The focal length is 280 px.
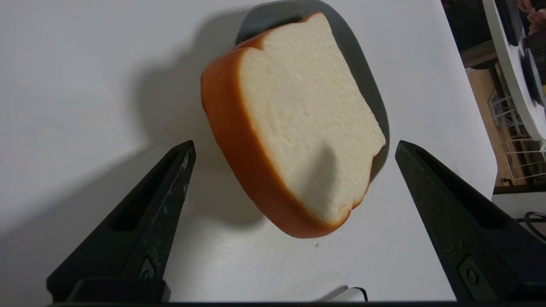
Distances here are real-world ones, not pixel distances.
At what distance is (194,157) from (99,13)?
77mm

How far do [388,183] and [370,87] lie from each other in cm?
9.4

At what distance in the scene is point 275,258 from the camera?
0.158m

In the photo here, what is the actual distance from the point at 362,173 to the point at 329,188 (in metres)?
0.039

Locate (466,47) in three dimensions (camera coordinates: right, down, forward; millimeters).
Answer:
(757, -422, 1063)

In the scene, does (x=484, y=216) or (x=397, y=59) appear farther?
(x=397, y=59)

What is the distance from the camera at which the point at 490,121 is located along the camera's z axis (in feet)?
11.915

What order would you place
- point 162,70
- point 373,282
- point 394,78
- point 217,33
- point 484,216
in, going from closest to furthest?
1. point 484,216
2. point 162,70
3. point 217,33
4. point 373,282
5. point 394,78

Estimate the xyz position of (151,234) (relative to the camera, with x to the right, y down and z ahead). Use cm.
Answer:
(-3.4, 2.2, 7.7)

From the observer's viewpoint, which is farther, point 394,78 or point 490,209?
point 394,78

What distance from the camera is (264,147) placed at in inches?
4.03

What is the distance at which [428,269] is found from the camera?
273mm

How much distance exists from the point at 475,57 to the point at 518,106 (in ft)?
0.903

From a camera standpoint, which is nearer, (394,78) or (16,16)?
(16,16)

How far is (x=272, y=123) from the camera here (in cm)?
10.8

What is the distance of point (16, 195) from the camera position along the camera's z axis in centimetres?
9.4

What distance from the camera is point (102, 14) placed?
0.124 meters

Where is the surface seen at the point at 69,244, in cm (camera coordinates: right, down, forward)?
(-7.5, 3.3, 10.1)

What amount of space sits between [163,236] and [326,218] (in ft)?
0.217

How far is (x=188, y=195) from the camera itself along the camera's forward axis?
5.22 inches

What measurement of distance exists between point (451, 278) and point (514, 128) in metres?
4.828

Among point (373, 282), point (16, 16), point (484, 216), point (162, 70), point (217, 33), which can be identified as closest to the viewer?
point (484, 216)

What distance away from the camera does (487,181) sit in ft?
1.559
